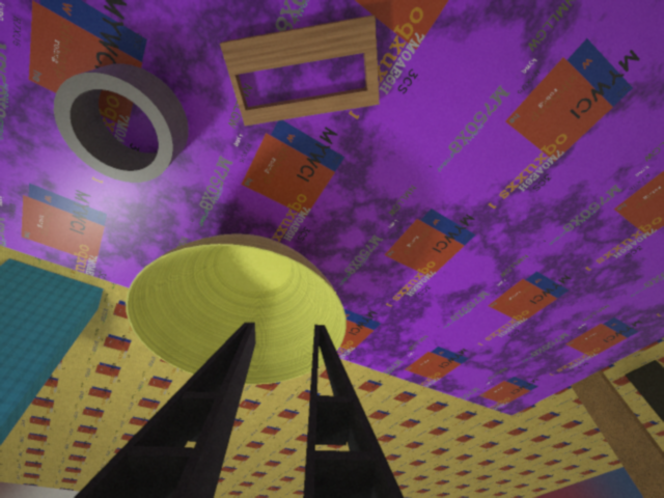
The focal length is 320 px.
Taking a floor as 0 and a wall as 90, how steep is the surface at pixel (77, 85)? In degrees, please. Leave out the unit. 0
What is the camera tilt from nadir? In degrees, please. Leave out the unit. 38
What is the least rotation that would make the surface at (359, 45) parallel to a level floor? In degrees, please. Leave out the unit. 0
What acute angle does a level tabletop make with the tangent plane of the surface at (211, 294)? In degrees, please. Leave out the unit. 50
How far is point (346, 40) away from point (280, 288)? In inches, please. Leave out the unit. 13.2
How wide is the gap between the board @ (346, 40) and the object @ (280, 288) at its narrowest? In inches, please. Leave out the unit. 4.5
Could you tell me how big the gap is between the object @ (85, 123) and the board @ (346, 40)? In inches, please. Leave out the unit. 2.4
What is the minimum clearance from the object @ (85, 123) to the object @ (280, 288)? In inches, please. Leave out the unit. 2.9
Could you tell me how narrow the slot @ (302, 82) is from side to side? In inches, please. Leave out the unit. 1.3
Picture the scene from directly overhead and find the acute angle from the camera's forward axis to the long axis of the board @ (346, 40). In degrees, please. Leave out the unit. 84
